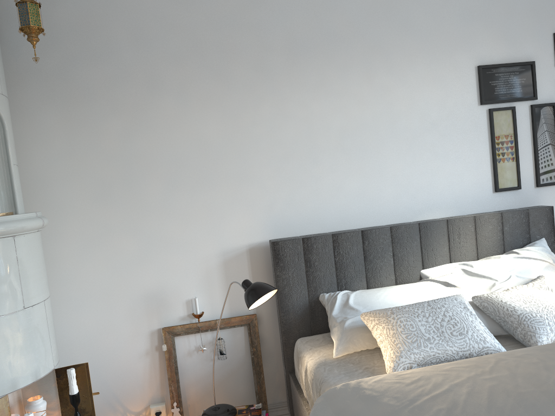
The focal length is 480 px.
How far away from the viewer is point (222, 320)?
2693 millimetres

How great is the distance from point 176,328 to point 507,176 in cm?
216

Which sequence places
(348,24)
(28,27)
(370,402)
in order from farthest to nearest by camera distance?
(348,24)
(28,27)
(370,402)

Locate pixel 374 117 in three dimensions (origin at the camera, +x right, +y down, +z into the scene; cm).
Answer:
(56, -58, 279)

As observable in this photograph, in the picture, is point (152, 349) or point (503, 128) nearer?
point (152, 349)

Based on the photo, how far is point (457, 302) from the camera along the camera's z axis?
7.14ft

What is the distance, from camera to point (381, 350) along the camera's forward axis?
2060 mm

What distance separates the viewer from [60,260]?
2582 millimetres

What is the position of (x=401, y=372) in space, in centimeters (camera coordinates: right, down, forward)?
(49, 61, 188)

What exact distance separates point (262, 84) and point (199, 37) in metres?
0.42

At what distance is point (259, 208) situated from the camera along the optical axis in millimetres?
2725

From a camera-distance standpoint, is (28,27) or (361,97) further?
(361,97)

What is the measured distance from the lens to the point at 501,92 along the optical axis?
2.89 meters

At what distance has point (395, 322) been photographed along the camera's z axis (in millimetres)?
2072

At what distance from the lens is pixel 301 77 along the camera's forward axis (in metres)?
2.72

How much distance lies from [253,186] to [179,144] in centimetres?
47

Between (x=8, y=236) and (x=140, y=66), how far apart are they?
1143 mm

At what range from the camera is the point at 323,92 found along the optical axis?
2.74 meters

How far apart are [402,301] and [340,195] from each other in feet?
2.35

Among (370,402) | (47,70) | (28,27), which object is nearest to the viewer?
(370,402)

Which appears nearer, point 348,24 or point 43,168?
point 43,168

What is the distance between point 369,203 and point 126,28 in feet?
5.42

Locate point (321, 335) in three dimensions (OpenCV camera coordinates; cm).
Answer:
(23, 63, 257)
